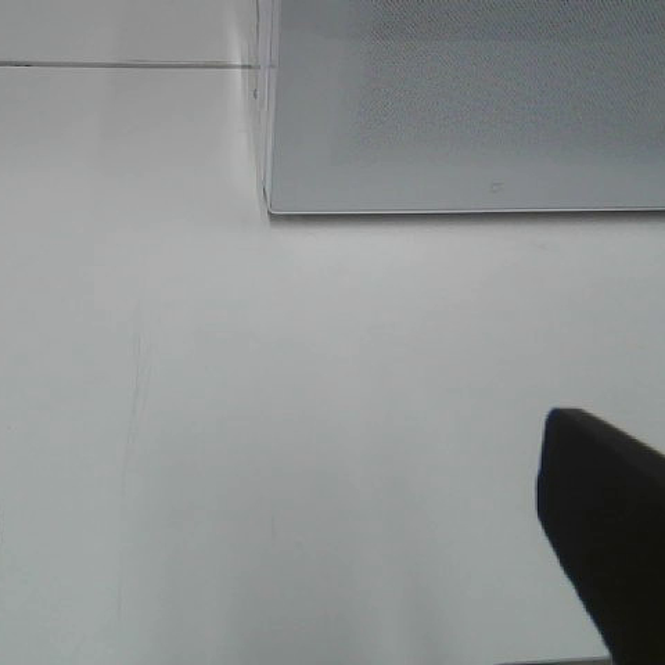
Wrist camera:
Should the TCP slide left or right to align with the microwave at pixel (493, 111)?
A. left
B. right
B
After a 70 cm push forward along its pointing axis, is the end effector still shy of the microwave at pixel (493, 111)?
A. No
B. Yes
A
